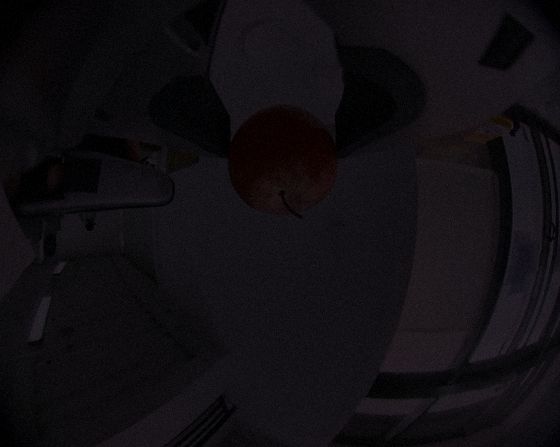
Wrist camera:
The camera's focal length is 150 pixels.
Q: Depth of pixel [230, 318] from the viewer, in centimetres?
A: 99.0 cm
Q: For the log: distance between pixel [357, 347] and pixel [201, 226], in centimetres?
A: 130.9 cm
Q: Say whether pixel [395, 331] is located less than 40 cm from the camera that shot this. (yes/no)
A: no
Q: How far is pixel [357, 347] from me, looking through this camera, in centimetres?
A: 60.8 cm
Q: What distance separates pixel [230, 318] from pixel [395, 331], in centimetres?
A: 107.8 cm
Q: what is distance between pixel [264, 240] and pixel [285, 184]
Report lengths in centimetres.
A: 78.4 cm
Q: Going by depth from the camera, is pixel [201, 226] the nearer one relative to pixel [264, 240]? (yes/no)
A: no
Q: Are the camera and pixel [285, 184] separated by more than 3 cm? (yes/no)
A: yes
